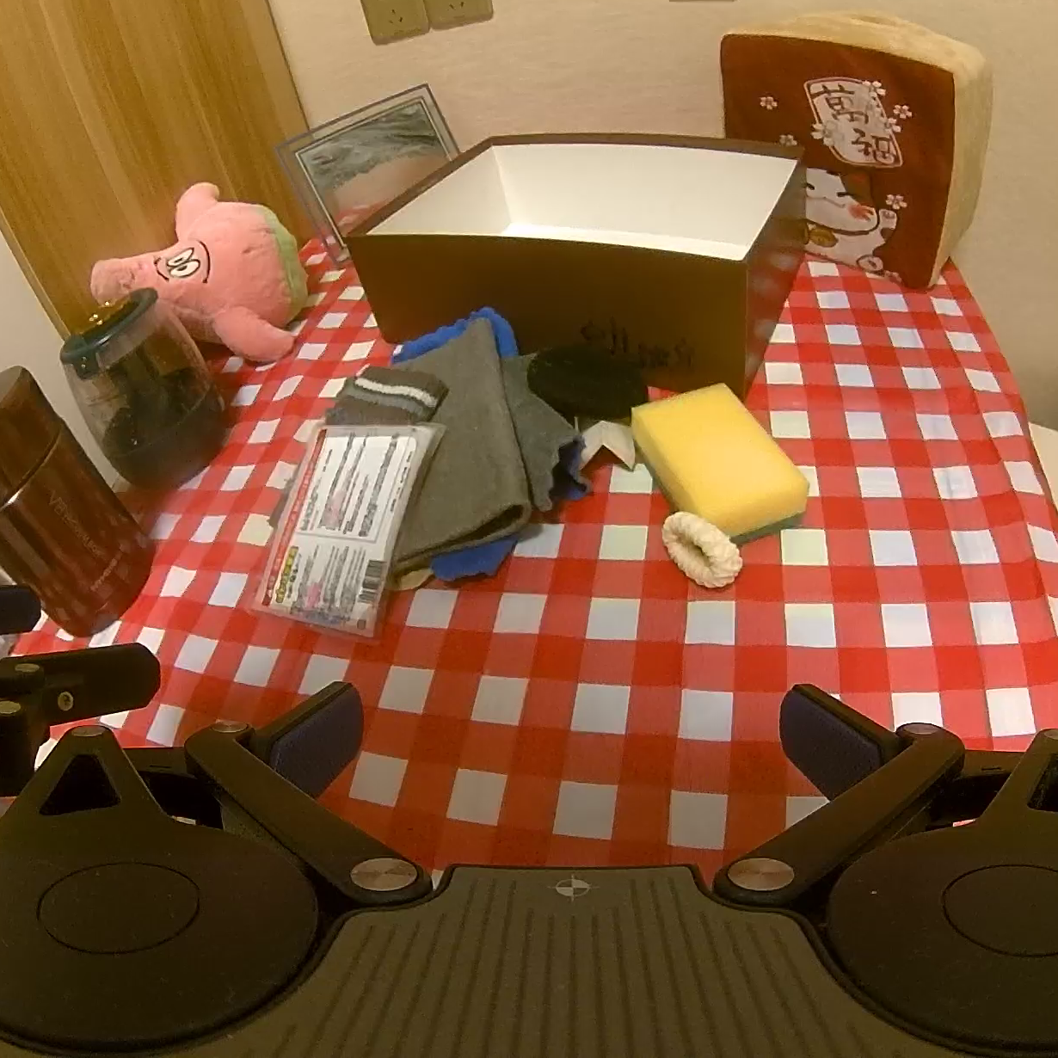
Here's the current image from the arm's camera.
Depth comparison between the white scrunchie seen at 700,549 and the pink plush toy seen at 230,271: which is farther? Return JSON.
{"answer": "pink plush toy"}
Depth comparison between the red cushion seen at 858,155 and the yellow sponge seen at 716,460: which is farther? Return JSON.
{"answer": "red cushion"}
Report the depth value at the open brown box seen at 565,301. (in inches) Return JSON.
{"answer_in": 17.3}
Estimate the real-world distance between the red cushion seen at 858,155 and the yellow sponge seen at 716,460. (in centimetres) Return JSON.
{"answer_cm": 34.2}
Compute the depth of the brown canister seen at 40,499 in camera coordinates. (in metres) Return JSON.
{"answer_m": 0.327}
